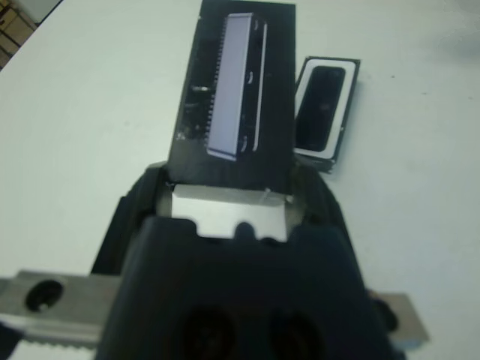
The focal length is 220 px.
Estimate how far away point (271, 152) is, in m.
0.098
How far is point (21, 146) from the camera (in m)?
0.293
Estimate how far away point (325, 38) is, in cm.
24.2
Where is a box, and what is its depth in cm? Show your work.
Location: (232, 142)
Edges: (183, 89), (293, 99)
Apparent span = √((293 − 183)² + (99 − 89)²) = 110 px
Actual span ≈ 5.4 cm
Distance from the camera = focal length × actual span ÷ apparent span = 220 × 5.4 ÷ 110 = 10.8 cm
